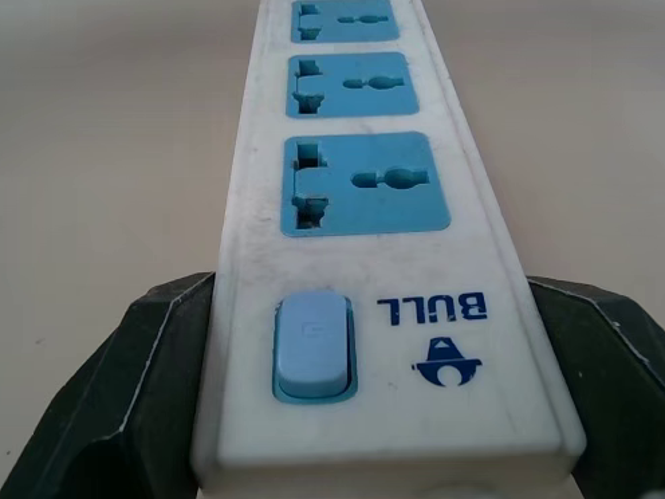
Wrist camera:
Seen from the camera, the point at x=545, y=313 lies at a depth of 0.086 m.
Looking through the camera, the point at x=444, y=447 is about 0.071 m away.
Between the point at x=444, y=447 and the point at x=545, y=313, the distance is 0.029 m.
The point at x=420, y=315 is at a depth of 0.084 m.
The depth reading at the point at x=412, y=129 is 0.121 m.
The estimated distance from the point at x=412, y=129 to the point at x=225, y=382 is 0.072 m.
